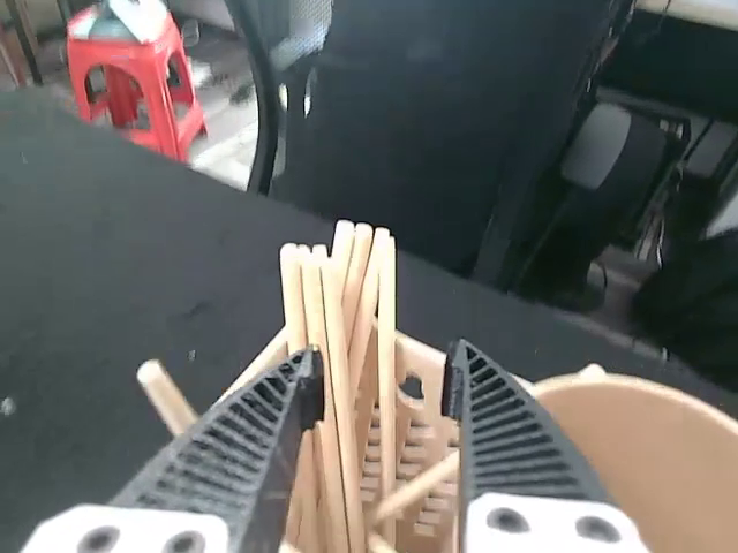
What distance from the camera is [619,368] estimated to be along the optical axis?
1.167 feet

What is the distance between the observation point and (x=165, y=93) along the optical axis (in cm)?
142.3

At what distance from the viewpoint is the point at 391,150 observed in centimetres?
64.8

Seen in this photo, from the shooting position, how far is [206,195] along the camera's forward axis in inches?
17.92

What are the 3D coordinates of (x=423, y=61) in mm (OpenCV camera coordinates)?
(45, -228, 552)

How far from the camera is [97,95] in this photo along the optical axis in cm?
156.3

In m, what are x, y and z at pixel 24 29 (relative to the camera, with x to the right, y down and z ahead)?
(-1.135, -0.790, 1.643)

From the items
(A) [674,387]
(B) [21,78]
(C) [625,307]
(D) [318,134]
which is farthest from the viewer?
(B) [21,78]

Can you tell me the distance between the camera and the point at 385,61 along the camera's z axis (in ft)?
1.88

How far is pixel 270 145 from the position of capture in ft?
2.52

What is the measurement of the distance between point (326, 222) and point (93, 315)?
0.610 feet

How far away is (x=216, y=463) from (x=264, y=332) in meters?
0.27

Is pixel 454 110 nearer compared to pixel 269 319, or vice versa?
pixel 269 319

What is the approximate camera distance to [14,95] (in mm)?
542

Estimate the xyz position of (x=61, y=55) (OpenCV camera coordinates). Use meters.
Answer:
(-1.132, -0.785, 1.844)

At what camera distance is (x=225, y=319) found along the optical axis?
0.36m

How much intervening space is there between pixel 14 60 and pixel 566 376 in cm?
198.0

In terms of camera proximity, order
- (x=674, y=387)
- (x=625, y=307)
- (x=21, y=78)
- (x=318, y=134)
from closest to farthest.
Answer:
(x=674, y=387) → (x=318, y=134) → (x=625, y=307) → (x=21, y=78)

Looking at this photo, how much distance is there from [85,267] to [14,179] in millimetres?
140

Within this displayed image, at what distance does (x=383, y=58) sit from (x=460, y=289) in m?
0.31

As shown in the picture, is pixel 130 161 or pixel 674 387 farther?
pixel 130 161

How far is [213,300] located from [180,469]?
0.30 meters

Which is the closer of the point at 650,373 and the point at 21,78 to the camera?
the point at 650,373
